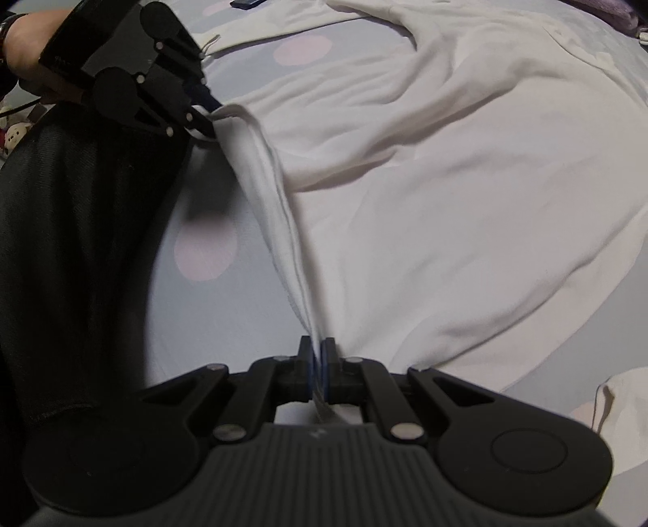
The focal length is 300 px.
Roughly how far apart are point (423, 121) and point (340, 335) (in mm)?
181

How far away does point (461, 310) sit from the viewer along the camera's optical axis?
0.576ft

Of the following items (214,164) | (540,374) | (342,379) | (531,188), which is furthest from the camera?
(214,164)

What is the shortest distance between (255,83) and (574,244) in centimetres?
36.1

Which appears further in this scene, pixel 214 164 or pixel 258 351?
pixel 214 164

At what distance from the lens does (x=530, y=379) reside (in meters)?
0.157

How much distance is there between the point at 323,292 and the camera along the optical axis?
0.676 ft

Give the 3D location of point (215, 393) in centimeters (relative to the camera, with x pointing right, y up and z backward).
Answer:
(-2.9, -3.3, -7.7)

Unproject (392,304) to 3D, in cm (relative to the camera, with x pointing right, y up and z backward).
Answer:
(4.9, -1.9, -19.2)

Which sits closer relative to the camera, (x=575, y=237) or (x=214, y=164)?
(x=575, y=237)

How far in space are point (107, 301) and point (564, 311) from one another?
0.376 m

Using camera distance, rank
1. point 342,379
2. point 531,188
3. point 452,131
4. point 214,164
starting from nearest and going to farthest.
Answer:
point 342,379
point 531,188
point 452,131
point 214,164

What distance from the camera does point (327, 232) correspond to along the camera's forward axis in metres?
0.221

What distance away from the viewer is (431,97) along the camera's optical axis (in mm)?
208

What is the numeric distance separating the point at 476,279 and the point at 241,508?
191mm

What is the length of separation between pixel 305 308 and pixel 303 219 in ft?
0.290

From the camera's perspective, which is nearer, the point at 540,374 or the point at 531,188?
the point at 540,374

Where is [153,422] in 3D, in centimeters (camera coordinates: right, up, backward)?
(-3.8, -3.4, -5.5)

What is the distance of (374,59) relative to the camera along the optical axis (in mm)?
262

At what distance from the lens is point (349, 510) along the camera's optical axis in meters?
0.037

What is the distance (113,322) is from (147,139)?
0.588 ft

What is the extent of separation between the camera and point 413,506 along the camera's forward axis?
0.118 feet

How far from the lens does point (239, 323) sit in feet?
0.738
